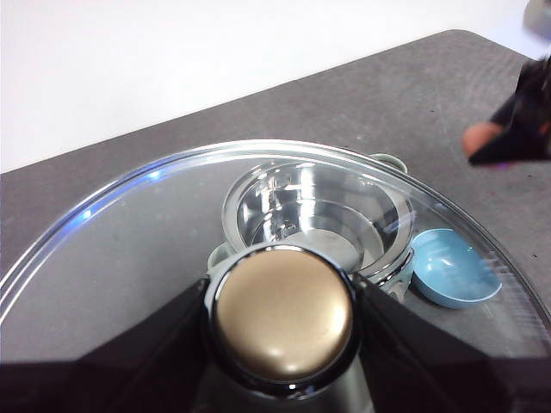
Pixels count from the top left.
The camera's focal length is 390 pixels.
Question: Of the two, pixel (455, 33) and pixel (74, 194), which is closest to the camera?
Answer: pixel (74, 194)

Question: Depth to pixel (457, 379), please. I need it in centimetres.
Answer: 6.5 cm

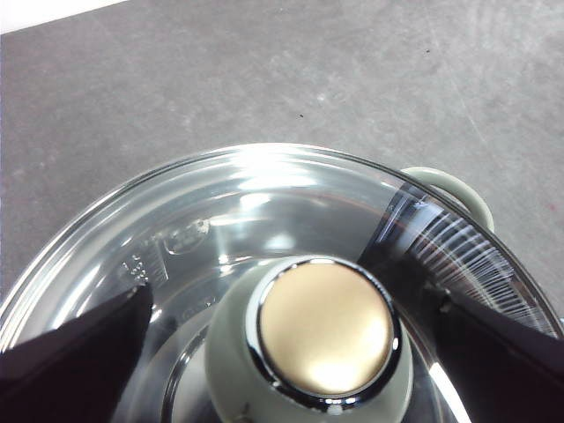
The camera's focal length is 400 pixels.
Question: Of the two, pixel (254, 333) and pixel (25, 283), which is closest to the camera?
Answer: pixel (254, 333)

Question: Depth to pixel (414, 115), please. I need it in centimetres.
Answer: 45.5 cm

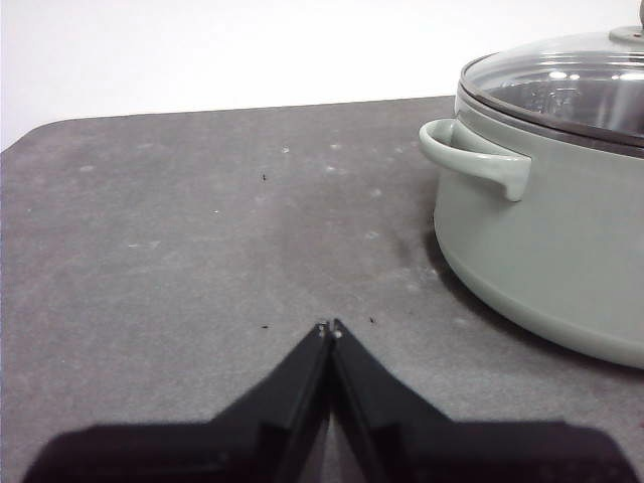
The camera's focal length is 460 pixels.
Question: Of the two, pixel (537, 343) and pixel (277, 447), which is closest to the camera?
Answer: pixel (277, 447)

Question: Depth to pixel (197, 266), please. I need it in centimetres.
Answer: 36.7 cm

